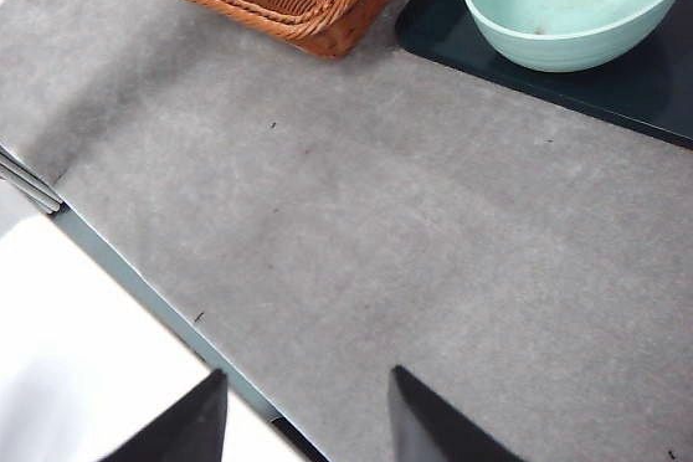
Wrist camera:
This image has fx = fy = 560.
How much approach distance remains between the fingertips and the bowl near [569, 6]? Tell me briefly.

294 mm in the pointing direction.

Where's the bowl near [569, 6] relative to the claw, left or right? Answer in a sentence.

For the bowl near [569, 6], it's right.

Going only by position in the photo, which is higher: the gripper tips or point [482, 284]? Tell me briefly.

In the photo, point [482, 284] appears higher than the gripper tips.

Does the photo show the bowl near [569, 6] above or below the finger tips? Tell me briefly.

In the photo, the bowl near [569, 6] is above the finger tips.

